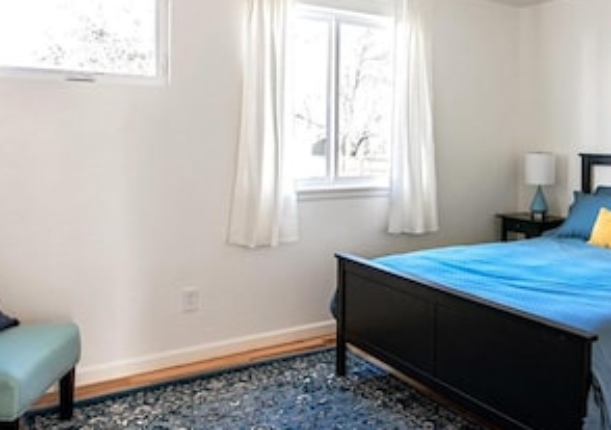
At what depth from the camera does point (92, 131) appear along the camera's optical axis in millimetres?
3559

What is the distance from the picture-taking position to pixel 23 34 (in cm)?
342

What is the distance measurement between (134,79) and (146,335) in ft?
4.71

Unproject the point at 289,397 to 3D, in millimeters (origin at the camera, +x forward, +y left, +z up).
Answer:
(3323, 54, -913)

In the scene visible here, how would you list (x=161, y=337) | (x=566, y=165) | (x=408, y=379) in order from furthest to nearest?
(x=566, y=165), (x=161, y=337), (x=408, y=379)

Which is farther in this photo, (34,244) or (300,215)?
(300,215)

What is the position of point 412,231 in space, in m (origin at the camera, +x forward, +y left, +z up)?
(4.46, -0.78, -0.11)

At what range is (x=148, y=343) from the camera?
3.83 m

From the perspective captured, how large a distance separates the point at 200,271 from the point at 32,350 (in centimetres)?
121

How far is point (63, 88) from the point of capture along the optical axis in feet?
11.4

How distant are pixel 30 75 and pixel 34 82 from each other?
4 centimetres

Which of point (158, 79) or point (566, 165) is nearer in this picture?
point (158, 79)

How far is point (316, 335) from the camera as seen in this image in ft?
14.1

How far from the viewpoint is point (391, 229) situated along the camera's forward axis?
14.6 feet

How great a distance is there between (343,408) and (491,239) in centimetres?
243

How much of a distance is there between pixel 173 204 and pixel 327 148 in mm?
1099

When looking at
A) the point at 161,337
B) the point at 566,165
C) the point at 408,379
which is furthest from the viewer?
the point at 566,165

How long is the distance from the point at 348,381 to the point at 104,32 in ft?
7.59

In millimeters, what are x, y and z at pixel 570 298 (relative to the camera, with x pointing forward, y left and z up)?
(2596, -1138, -357)

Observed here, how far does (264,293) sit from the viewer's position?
4.13m

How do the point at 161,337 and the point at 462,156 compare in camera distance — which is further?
the point at 462,156

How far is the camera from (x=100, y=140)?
358 centimetres

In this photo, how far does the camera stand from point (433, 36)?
4.52 meters
